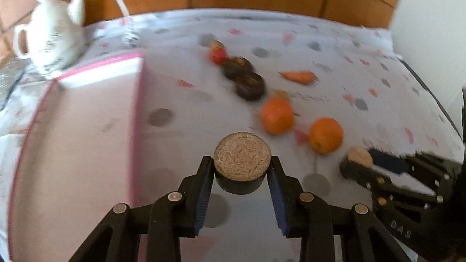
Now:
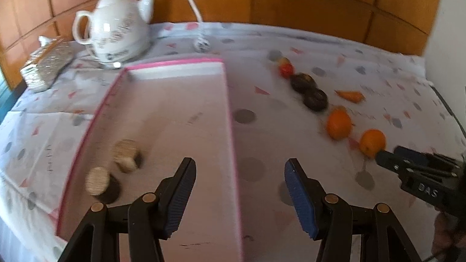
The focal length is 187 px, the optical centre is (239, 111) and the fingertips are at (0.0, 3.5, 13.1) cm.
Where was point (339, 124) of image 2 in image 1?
[277, 115]
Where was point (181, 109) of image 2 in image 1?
[98, 117]
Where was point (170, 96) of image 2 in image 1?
[91, 104]
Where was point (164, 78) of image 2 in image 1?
[88, 84]
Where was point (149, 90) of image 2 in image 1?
[75, 99]
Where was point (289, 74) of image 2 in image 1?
[221, 59]
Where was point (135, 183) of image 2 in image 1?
[54, 205]
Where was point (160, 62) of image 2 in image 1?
[84, 67]
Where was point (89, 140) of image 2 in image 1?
[22, 162]
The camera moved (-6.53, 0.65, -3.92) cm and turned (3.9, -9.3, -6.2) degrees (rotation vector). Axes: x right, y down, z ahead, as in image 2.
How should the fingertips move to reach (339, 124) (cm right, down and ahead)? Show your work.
Match in image 1: (277, 115)
Lens distortion: too large to triangulate
Depth ≈ 21.9 cm
Right of the camera ≈ 13.1 cm
Down from the camera ≈ 1.7 cm
From the fingertips = (right, down, depth) - fingertips = (13.1, 1.7, 21.9) - (0.0, 3.5, 13.1) = (13.1, -1.8, 8.8) cm
Between the fingers? no
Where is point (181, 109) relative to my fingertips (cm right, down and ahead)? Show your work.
Match in image 1: (98, 117)
Lens distortion: too large to triangulate
Depth ≈ 25.5 cm
Right of the camera ≈ -8.2 cm
Down from the camera ≈ -0.3 cm
From the fingertips = (right, down, depth) - fingertips = (-8.2, -0.3, 25.5) - (0.0, 3.5, 13.1) = (-8.2, -3.8, 12.4) cm
Between the fingers? no
